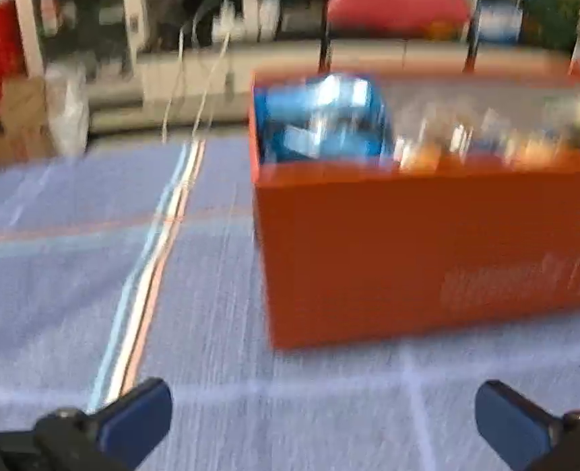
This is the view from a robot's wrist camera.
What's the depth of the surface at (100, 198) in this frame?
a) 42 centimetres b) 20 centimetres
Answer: a) 42 centimetres
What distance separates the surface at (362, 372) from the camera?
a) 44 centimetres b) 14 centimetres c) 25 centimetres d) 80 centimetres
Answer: c) 25 centimetres
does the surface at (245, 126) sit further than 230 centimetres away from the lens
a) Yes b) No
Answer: b) No
